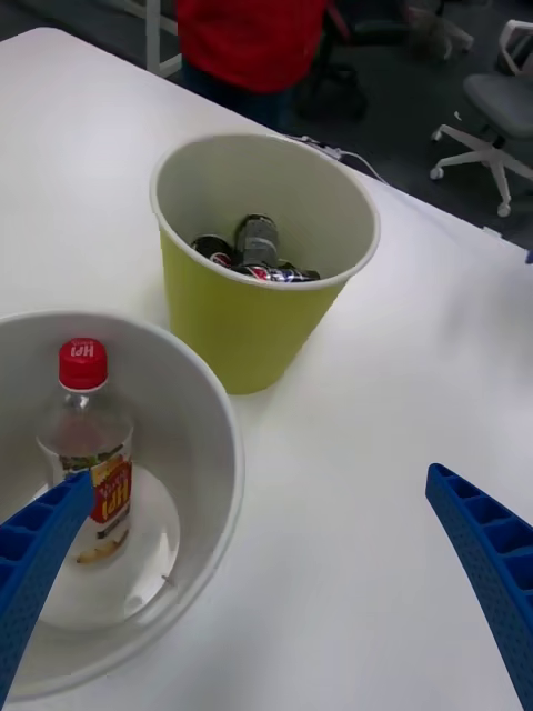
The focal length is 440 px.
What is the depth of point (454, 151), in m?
2.619
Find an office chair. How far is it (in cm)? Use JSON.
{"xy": [495, 111], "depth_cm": 208.0}
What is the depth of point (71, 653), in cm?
25.5
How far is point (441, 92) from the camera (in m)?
3.010
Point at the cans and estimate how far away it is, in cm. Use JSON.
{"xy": [255, 252], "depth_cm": 45.6}
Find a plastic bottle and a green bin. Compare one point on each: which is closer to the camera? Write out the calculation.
Plastic bottle: pixel (87, 446), depth ≈ 29.8 cm
Green bin: pixel (244, 321), depth ≈ 38.0 cm
Comparison: 29.8 < 38.0
Closer: plastic bottle
